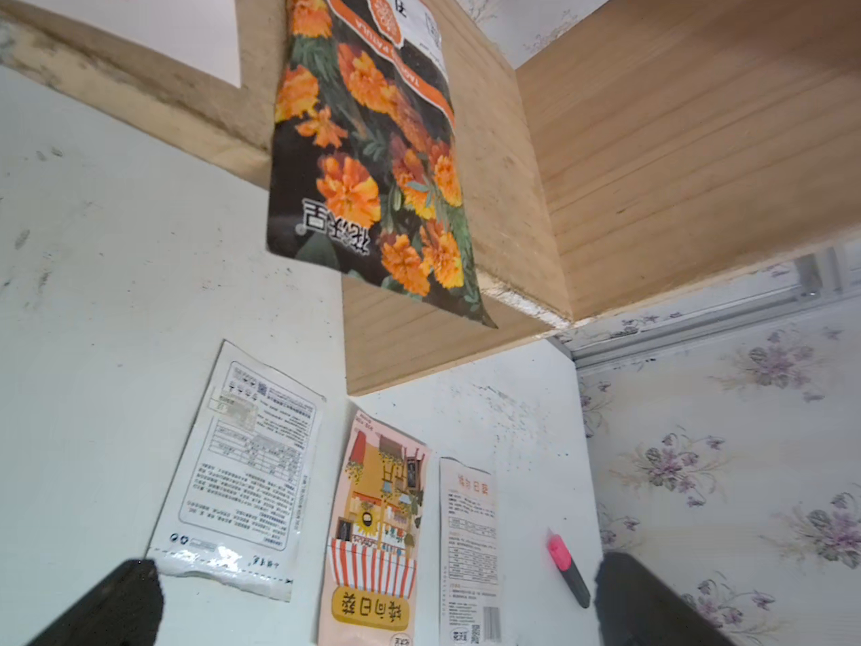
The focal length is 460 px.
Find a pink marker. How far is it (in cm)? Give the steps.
Position in the image: (557, 547)
Opposite edges: (550, 535), (586, 607)
Size in the image = √((586 − 550)² + (607 − 535)²) = 80 px
Real size ≈ 11.0 cm
Distance from the camera = focal length × real size / size in the image = 460 × 11.0 / 80 = 63.2 cm
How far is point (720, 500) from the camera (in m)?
0.720
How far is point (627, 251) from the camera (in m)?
0.274
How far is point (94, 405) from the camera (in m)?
0.273
